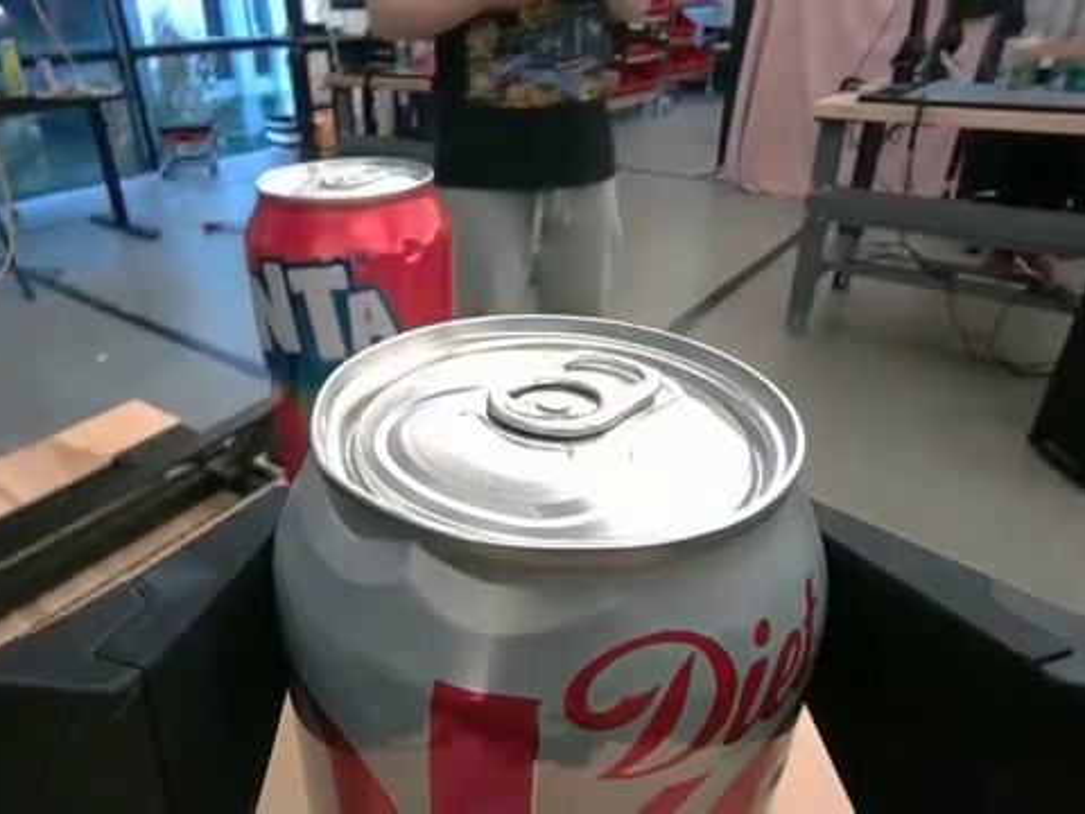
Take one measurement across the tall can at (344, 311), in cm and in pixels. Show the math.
True size: about 6.1 cm
Endpoints: (257, 325), (452, 296)
Size in the image = sqrt((452 - 257)^2 + (325 - 296)^2) = 197 px
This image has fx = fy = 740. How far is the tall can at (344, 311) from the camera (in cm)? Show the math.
Depth = focal length * true size / size in the image = 740 * 6.1 / 197 = 22.9 cm
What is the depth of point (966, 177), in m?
2.593
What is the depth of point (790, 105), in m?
4.031
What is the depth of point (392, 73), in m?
3.198
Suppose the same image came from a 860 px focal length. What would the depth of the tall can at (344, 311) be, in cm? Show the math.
Depth = focal length * true size / size in the image = 860 * 6.1 / 197 = 26.6 cm
